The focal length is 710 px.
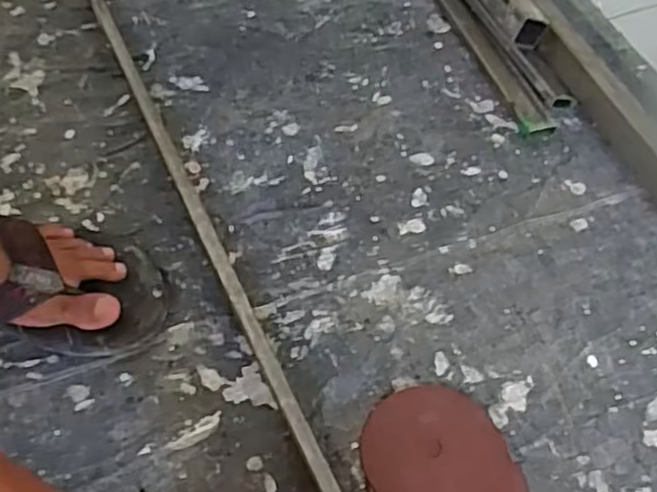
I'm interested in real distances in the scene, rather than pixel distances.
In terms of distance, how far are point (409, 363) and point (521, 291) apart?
124 mm

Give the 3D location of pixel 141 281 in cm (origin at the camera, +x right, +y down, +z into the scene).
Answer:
(-15.8, 3.1, 61.3)

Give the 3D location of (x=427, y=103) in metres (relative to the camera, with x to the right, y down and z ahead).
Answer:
(0.108, -0.152, 0.764)

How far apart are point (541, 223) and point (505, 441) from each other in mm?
223

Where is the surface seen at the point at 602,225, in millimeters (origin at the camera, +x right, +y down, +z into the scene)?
(260, -20, 653)

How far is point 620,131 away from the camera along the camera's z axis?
28.34 inches

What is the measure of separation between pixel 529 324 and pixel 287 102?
0.35 m

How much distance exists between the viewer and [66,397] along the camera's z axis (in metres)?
0.56

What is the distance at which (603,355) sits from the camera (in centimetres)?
57.0

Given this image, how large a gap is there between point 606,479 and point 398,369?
7.03 inches

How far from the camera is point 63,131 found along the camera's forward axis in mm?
742

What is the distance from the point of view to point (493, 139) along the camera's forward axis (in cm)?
72.4

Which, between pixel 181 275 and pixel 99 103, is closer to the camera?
pixel 181 275

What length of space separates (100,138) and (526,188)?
1.398ft

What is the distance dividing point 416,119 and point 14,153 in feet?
1.31

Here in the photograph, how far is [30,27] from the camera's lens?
85.9 centimetres

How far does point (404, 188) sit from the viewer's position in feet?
2.25

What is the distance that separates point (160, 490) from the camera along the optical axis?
1.674 ft

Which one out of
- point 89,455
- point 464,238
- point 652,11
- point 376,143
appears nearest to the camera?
point 89,455

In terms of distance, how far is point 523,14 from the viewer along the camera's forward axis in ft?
2.51

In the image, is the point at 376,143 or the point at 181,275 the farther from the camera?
the point at 376,143

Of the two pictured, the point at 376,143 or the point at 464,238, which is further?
the point at 376,143

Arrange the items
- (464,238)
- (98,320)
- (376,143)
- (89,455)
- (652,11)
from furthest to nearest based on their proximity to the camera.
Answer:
(652,11), (376,143), (464,238), (98,320), (89,455)
